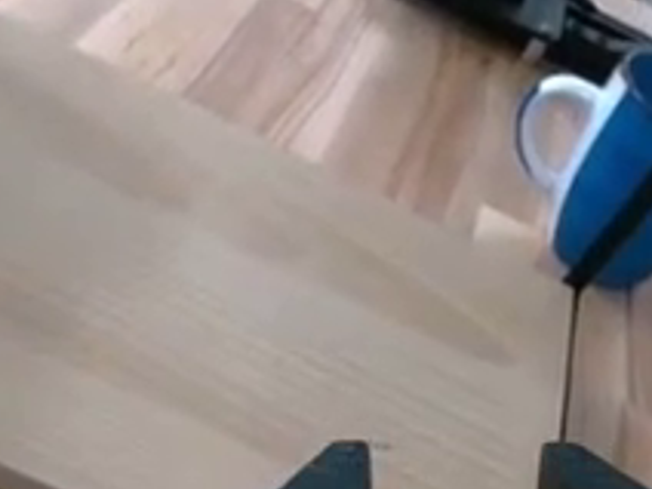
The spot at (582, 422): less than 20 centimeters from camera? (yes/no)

no

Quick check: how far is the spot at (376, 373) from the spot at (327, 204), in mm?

89 millimeters

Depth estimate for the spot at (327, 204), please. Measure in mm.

420 millimeters

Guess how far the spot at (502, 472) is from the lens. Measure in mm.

345 millimeters

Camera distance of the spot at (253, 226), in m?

0.392 meters

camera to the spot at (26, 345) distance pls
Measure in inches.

12.3 inches

